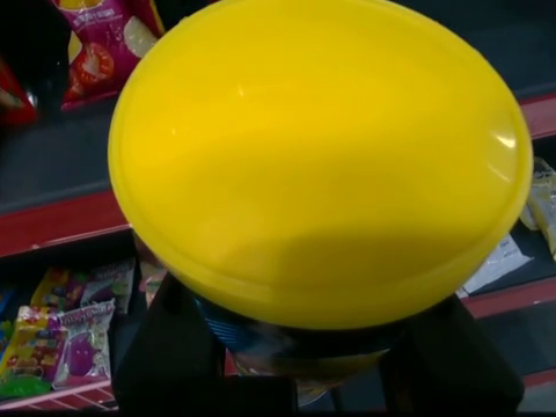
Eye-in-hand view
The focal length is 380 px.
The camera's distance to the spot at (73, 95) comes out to 0.45 metres.
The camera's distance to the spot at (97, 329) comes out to 0.66 metres.
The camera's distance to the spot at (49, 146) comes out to 0.40 metres.
